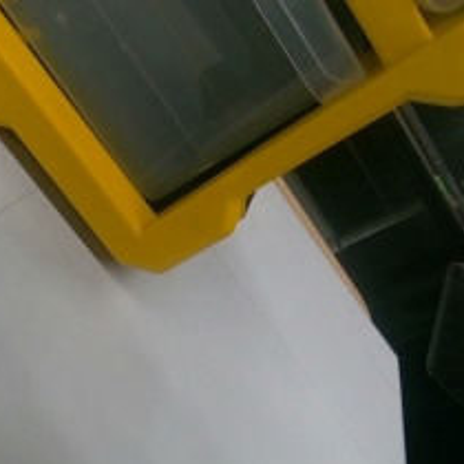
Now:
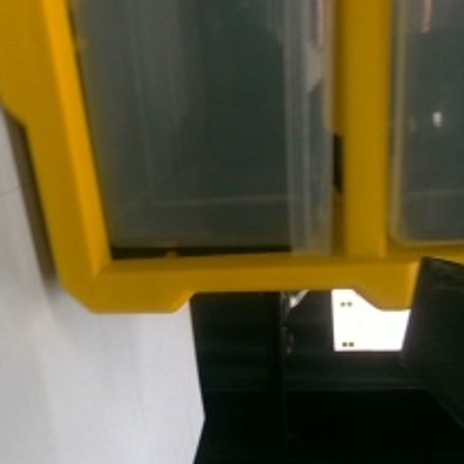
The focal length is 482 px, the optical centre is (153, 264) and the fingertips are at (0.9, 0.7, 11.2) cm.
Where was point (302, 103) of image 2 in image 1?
out of view
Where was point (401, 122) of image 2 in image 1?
out of view
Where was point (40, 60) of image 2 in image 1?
out of view
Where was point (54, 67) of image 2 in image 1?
[5, 63]
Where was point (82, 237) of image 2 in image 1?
[110, 204]
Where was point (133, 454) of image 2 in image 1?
[306, 413]
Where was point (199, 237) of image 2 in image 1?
[235, 143]
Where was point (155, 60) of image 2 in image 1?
out of view
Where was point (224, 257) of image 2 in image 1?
[257, 146]
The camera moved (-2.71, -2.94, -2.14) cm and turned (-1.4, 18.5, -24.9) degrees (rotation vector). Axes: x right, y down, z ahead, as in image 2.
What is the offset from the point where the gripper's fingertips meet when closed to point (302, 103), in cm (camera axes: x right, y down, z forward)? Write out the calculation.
Same point in image 1: out of view, so can't triangulate
Depth ≈ 13.8 cm
Right of the camera = (x − centre x) × depth / focal length = (302 − 153) × 13.8 / 482 = 4.3 cm
Down from the camera = (y − centre y) × depth / focal length = (103 − 264) × 13.8 / 482 = -4.6 cm
Offset = (right, down, depth) − fingertips = (4.3, -4.6, 13.8) − (0.9, 0.7, 11.2) = (3.4, -5.3, 2.6) cm
Between the fingers? no
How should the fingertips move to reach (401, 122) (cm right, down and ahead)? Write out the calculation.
Same point in image 1: out of view, so can't triangulate
Depth ≈ 13.6 cm
Right of the camera = (x − centre x) × depth / focal length = (401 − 153) × 13.6 / 482 = 7.0 cm
Down from the camera = (y − centre y) × depth / focal length = (122 − 264) × 13.6 / 482 = -4.0 cm
Offset = (right, down, depth) − fingertips = (7.0, -4.0, 13.6) − (0.9, 0.7, 11.2) = (6.1, -4.7, 2.4) cm
Between the fingers? no
